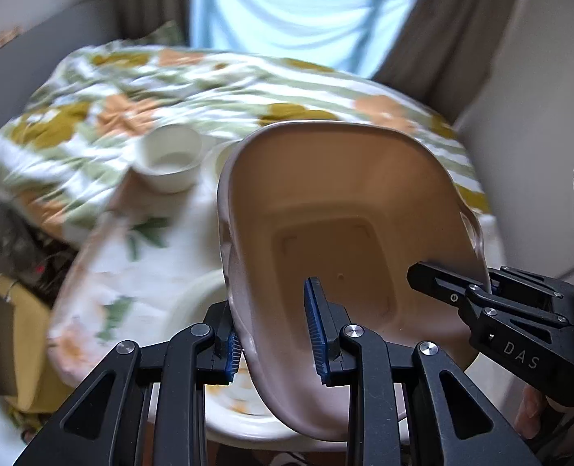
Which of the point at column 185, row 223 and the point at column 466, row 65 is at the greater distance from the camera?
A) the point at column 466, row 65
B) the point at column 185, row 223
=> A
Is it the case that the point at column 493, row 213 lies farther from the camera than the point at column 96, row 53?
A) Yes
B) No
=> A
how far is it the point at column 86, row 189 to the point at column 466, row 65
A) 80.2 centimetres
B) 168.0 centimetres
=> B
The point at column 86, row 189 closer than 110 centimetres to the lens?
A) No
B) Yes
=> B
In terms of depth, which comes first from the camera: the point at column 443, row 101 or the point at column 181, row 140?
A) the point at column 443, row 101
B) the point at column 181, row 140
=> B
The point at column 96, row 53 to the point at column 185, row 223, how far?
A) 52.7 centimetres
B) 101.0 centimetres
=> B
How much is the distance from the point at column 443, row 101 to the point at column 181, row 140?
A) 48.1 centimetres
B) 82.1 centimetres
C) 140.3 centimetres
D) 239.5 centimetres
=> C
